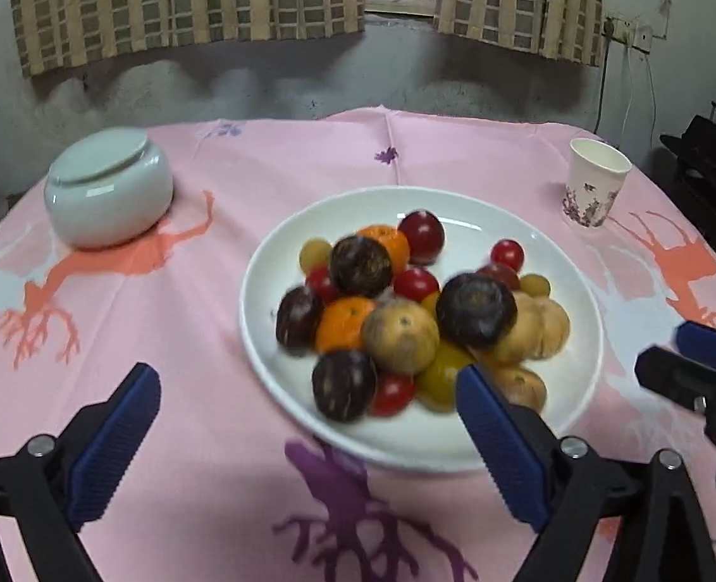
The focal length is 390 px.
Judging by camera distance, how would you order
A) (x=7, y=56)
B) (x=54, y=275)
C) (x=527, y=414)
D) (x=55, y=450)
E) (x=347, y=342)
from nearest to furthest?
(x=55, y=450), (x=527, y=414), (x=347, y=342), (x=54, y=275), (x=7, y=56)

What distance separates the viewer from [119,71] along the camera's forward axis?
75.4 centimetres

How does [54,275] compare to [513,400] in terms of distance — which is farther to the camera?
[54,275]

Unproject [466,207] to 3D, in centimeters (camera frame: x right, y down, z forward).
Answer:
(10.0, -7.4, 33.8)

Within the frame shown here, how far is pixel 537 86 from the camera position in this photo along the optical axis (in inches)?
35.13

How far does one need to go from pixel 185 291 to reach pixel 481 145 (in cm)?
40.6

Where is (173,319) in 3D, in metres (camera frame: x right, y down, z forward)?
(-0.131, 0.022, 0.256)

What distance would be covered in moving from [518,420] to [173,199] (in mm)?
387

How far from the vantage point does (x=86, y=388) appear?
20.7 centimetres

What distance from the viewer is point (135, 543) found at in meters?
0.148

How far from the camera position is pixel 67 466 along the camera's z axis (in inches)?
2.22

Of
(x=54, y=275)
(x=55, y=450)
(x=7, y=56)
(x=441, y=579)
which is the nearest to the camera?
(x=55, y=450)

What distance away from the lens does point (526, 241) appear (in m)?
0.313

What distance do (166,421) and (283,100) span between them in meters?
0.887

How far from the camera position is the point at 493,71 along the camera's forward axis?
86.6 centimetres

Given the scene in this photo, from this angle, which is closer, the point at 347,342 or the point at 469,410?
the point at 469,410

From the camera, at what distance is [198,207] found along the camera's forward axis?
1.162 feet

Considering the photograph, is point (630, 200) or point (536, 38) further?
point (536, 38)

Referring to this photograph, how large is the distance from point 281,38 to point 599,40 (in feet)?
2.602

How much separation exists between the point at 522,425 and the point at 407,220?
0.232m

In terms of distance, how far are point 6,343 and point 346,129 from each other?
0.469 m

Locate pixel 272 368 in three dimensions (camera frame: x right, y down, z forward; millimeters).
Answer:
(-47, 44, 213)

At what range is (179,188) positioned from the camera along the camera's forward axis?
1.215 ft
